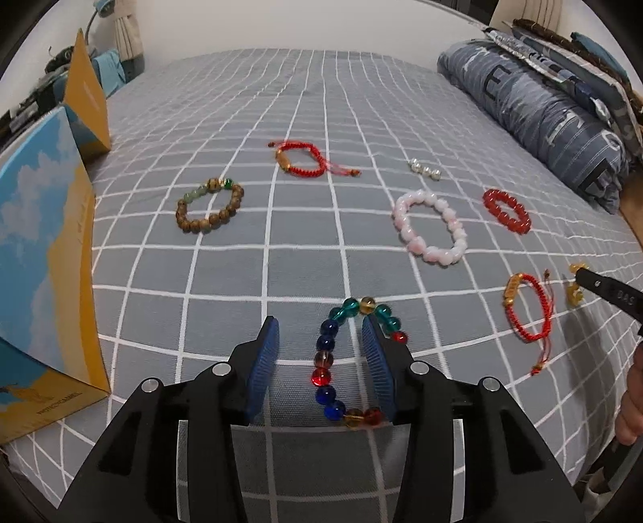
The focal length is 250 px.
**The point at <255, 126> and the point at <147, 344>: which one is nearer to the camera?**
point at <147, 344>

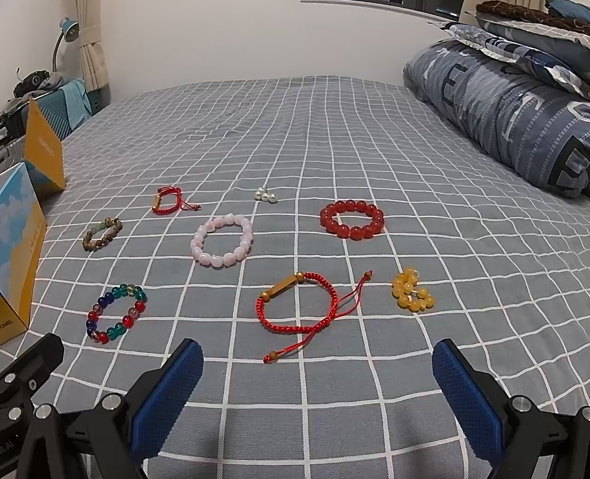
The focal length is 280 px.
**The point at <153, 258> and the point at <195, 132>: which one is nearer to the camera?**
point at <153, 258>

